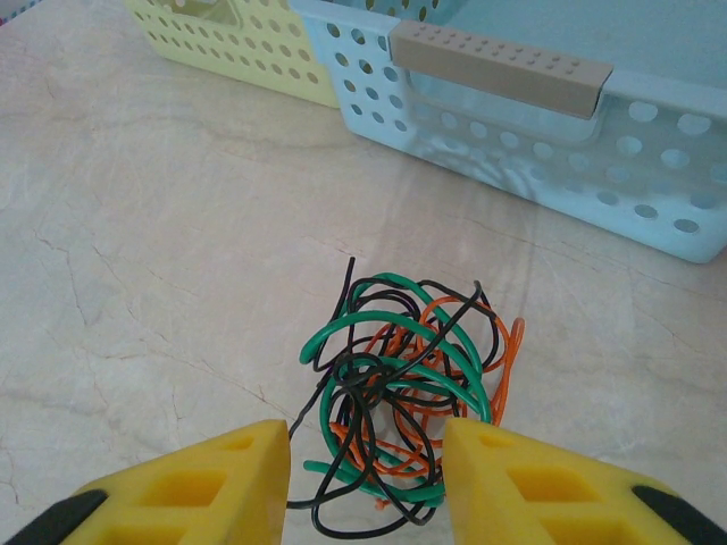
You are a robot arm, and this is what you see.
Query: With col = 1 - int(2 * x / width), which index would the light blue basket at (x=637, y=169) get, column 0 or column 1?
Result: column 0
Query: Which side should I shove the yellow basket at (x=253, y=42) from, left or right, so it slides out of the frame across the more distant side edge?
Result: left
